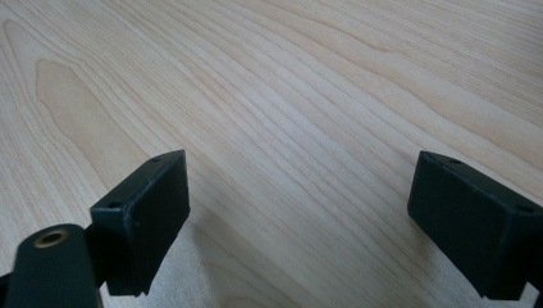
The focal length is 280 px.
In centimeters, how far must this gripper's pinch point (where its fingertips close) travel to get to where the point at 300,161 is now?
0.5

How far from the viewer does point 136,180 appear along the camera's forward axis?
0.233 ft

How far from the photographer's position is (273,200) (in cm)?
10.6

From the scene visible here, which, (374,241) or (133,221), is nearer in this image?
(133,221)

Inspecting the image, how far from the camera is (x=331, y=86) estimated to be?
5.17 inches

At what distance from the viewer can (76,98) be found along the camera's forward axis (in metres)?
0.144

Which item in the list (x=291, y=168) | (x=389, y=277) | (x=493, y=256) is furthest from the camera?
(x=291, y=168)

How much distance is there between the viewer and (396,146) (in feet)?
0.369

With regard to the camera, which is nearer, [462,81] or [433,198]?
[433,198]

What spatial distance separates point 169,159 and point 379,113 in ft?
0.291

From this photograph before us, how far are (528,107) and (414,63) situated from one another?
4.9 centimetres

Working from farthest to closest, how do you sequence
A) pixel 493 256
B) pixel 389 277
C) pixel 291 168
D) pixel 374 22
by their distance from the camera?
pixel 374 22
pixel 291 168
pixel 389 277
pixel 493 256

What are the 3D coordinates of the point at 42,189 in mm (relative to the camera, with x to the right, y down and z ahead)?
(-98, 15, 119)

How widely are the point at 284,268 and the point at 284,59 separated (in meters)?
0.100

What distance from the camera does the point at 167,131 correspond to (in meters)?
0.127

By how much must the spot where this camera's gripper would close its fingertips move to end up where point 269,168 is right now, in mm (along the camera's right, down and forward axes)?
(-9, 0, 1)

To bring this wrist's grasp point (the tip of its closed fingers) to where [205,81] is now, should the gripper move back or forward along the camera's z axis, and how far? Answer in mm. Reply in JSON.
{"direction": "forward", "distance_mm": 28}

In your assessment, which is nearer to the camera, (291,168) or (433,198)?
(433,198)

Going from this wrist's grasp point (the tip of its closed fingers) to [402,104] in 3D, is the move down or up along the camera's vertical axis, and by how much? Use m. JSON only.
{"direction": "up", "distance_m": 0.028}

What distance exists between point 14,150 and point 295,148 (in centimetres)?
13.2

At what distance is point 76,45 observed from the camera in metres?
0.166

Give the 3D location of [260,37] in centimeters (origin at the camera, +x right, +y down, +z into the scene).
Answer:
(-0.6, -6.4, 15.3)

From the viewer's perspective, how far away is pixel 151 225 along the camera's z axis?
7.0 centimetres

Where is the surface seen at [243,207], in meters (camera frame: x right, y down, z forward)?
(-0.010, 0.020, 0.106)

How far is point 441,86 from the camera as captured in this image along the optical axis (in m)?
0.125

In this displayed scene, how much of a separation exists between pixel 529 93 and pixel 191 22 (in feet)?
0.570

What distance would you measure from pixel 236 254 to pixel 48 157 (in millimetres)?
101
